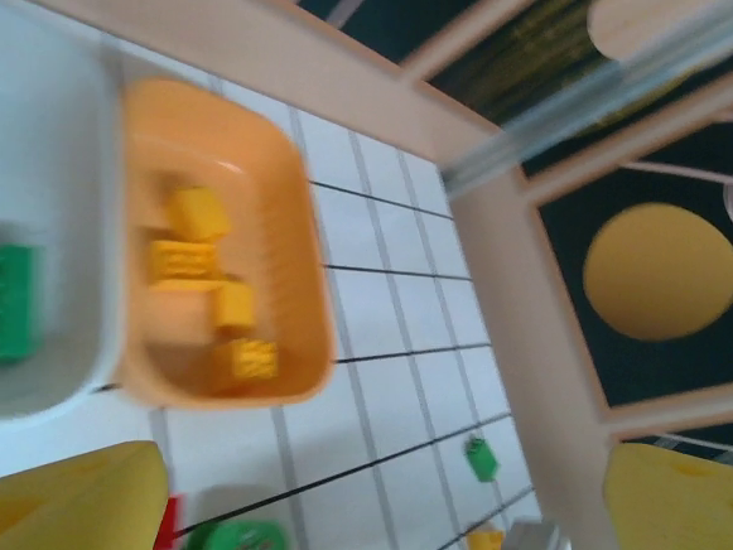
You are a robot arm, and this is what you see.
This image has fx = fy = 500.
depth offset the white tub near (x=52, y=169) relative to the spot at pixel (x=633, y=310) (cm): -30.8
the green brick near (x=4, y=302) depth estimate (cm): 26.9
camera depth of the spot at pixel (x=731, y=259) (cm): 58.4
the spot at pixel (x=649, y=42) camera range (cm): 62.8
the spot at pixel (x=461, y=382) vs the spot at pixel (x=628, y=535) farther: spot at pixel (x=461, y=382)
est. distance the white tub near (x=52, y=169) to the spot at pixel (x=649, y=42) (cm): 67.9
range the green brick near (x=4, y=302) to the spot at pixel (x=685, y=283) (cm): 68.7
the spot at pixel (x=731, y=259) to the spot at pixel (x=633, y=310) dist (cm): 12.5
